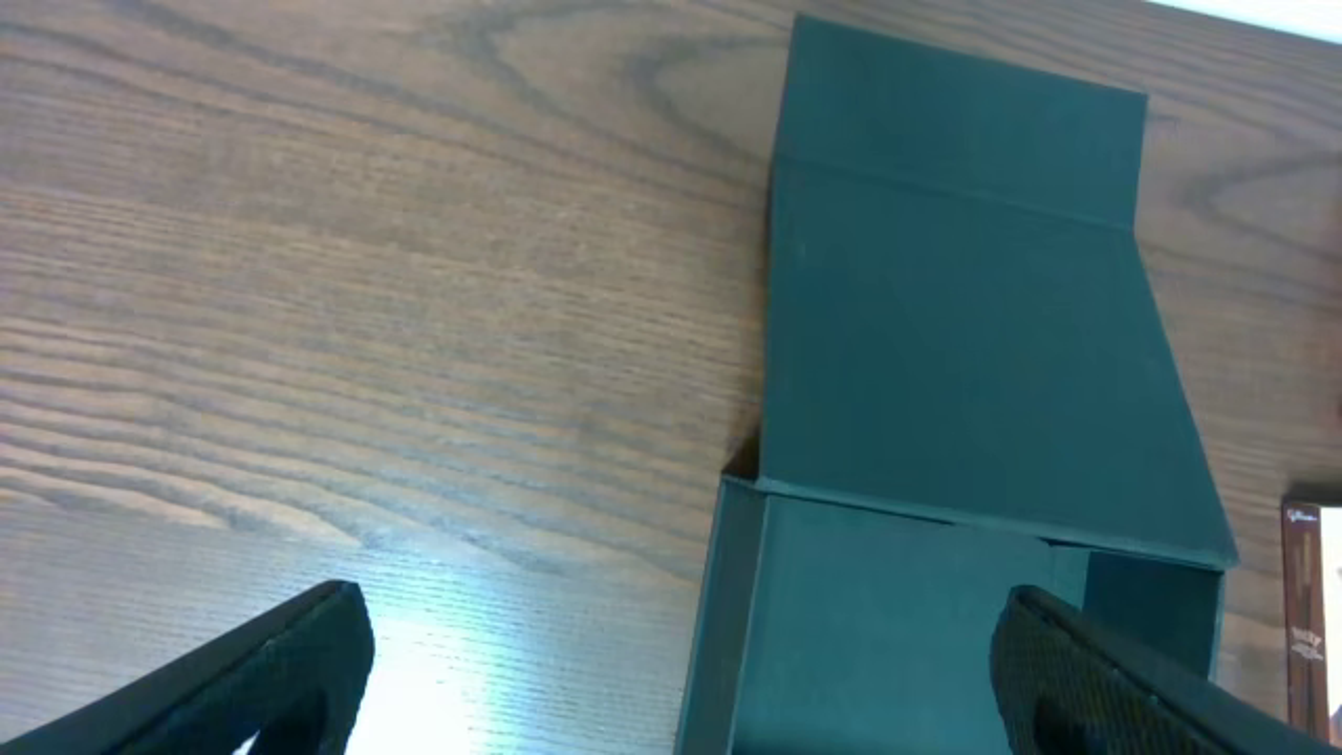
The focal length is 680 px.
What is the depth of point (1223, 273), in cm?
37.4
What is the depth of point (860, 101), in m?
0.36
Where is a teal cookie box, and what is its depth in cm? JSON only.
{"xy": [971, 464], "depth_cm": 26.9}
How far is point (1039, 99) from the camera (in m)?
0.37
